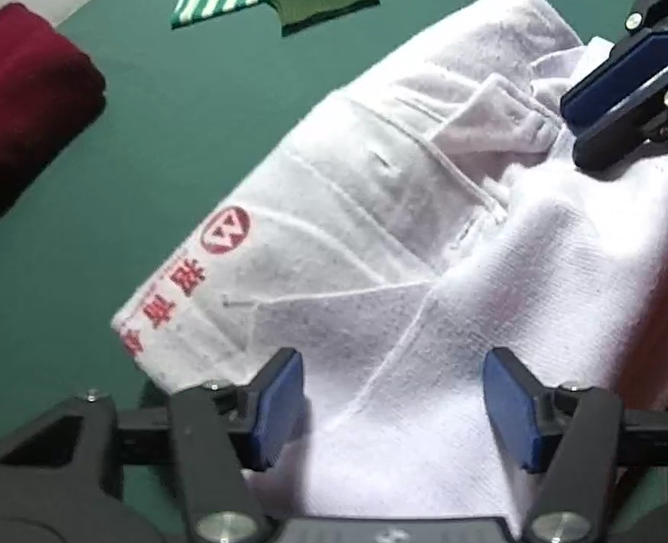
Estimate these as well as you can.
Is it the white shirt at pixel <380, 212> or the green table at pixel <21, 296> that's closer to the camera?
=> white shirt
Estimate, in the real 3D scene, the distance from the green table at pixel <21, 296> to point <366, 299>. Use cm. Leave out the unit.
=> 21.7
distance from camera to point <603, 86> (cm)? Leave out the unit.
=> 19.0
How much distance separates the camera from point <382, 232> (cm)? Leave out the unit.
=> 19.2
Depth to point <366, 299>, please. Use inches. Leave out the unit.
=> 7.2
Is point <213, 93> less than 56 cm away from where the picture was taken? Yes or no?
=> yes
